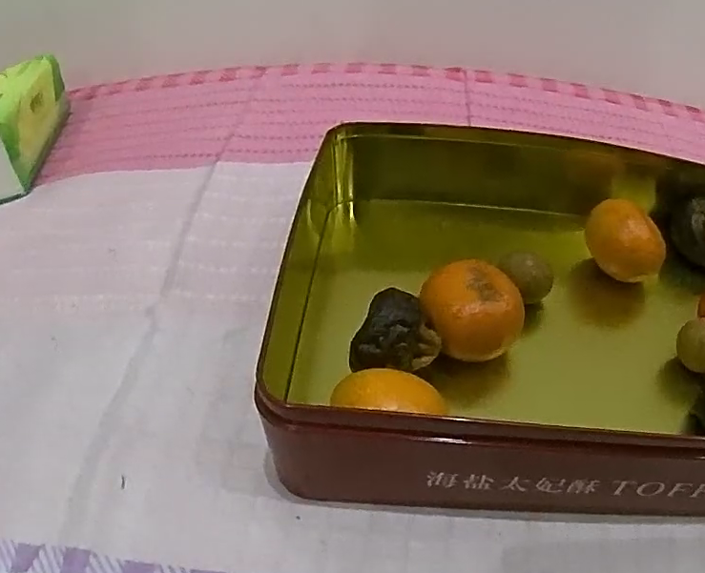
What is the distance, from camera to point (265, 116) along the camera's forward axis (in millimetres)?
403

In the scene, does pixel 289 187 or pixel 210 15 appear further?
pixel 210 15

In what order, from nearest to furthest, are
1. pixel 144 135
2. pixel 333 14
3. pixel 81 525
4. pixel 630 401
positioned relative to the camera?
pixel 81 525 < pixel 630 401 < pixel 144 135 < pixel 333 14

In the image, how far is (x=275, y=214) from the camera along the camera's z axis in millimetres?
314

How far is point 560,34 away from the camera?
421 mm

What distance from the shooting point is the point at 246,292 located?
27.0 cm

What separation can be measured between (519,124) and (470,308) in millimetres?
228

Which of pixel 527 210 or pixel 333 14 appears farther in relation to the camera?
pixel 333 14

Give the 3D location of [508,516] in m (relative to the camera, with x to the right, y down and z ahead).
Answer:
(0.053, 0.077, 0.184)

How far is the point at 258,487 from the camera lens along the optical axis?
7.70 inches

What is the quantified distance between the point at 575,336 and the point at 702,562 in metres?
0.111

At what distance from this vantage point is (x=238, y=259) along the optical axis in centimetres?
28.8

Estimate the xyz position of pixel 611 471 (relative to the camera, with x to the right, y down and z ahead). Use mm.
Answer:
(78, 53, 159)

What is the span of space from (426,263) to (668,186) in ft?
0.453

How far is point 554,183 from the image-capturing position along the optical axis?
29.5 centimetres

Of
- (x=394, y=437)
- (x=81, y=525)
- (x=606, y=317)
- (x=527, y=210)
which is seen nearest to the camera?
(x=394, y=437)

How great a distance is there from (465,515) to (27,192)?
35.2 centimetres

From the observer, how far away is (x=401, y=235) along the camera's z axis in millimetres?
296

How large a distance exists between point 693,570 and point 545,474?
72 millimetres

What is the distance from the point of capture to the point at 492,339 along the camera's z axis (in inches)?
8.50

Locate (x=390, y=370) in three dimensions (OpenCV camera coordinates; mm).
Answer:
(13, 28, 194)

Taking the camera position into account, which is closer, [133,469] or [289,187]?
[133,469]

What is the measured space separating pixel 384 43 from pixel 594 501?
389mm
